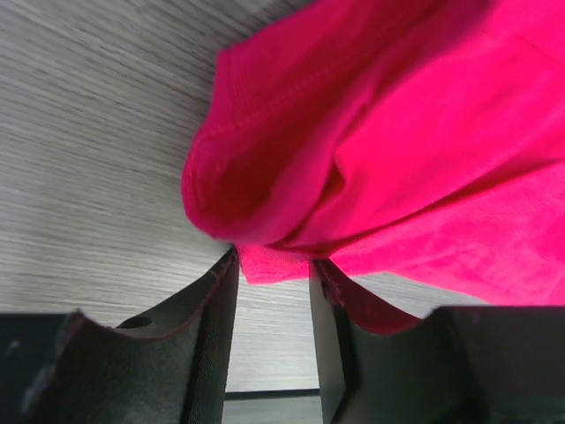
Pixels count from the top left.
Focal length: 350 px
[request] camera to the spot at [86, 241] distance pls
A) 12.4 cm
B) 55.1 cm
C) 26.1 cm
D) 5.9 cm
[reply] A)
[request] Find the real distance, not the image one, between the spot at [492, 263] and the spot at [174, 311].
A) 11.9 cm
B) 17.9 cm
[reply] B)
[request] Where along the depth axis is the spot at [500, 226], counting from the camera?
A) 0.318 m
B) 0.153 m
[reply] B)
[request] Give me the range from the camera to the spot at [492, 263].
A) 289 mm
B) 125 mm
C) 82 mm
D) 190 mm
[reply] D)
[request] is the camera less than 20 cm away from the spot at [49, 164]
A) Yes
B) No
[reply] A)
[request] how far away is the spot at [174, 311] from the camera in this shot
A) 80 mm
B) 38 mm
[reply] A)
